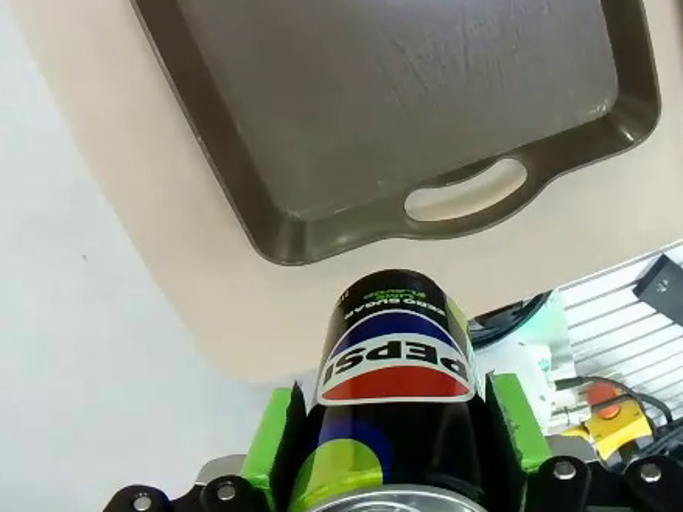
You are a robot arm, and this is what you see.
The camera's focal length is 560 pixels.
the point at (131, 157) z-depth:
14 in
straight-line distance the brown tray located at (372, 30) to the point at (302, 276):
7 in
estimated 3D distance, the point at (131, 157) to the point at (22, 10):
5 in
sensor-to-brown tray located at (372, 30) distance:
13 in
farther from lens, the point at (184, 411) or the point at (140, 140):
the point at (184, 411)
